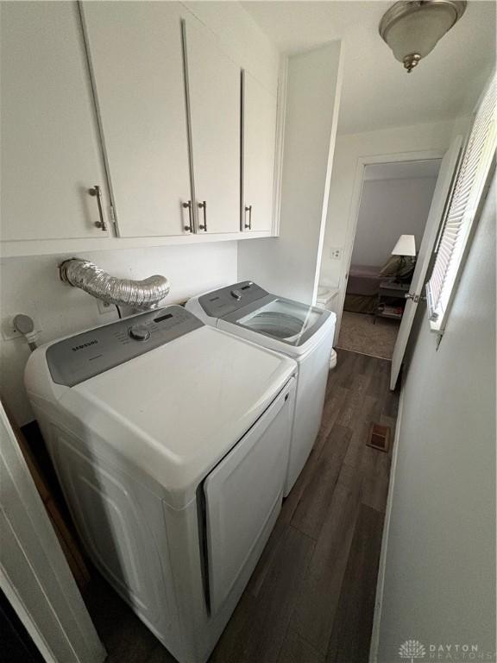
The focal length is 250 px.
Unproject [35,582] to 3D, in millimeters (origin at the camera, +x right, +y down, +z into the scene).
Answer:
(-558, 658, 656)

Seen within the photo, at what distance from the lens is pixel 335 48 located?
1.32 metres

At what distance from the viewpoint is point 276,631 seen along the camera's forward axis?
104 centimetres

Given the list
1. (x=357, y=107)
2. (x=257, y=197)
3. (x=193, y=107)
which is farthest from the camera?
(x=357, y=107)

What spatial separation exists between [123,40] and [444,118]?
2613 millimetres

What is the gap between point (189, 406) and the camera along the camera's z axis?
2.61ft

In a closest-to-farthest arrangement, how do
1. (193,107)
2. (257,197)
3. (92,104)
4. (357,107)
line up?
(92,104)
(193,107)
(257,197)
(357,107)

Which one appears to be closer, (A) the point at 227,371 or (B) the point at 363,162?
(A) the point at 227,371

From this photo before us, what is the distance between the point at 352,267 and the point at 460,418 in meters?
5.42

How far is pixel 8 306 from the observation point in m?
0.93

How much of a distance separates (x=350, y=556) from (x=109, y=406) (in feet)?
4.69

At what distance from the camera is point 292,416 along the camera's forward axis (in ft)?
3.90

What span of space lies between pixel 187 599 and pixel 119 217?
1.22 m

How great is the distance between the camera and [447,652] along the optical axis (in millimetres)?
434

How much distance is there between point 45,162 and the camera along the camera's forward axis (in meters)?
0.68

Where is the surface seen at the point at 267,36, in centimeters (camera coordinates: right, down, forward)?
(10, -152, 129)

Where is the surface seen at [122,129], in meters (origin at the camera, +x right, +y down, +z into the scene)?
(-0.41, -0.66, 0.82)

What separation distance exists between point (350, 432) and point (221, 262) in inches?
67.3

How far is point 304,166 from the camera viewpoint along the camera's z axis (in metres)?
1.59

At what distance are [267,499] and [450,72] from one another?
2.57 metres

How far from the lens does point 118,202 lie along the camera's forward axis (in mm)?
856

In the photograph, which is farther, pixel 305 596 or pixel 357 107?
pixel 357 107

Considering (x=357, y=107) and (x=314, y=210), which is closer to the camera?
(x=314, y=210)
